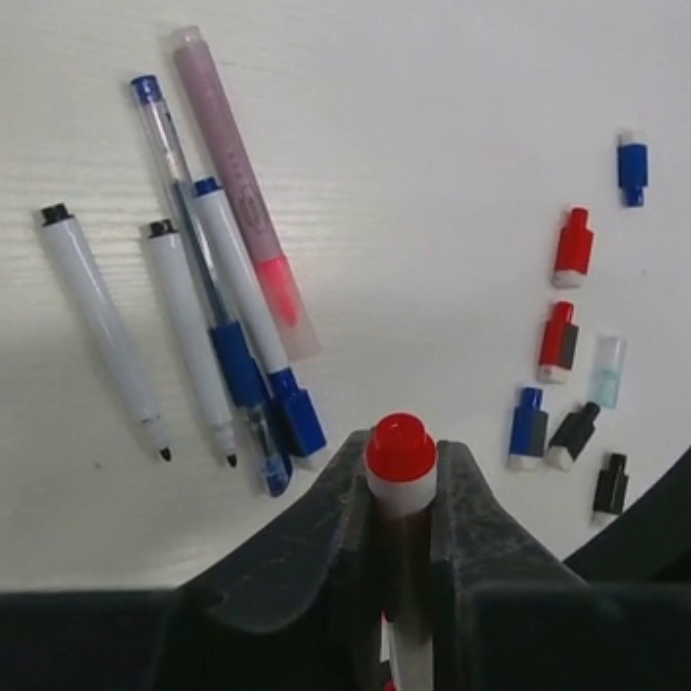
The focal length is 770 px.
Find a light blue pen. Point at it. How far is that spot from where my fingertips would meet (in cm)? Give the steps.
Where the fingertips would meet: at (411, 452), depth: about 14.9 cm
Light blue pen: at (243, 376), depth: about 26.7 cm
Ahead = object depth - fingertip depth = 26.7 - 14.9 = 11.8 cm
Right of the fingertips: about -6.3 cm
Down from the fingertips: about -1.4 cm
Total distance = sqrt(ahead^2 + right^2 + down^2) = sqrt(11.8^2 + (-6.3)^2 + (-1.4)^2) = 13.4 cm
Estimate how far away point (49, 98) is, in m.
0.23
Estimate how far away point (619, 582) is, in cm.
15.7
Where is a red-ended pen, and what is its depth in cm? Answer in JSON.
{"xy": [400, 447], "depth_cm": 11.3}
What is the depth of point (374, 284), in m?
0.31
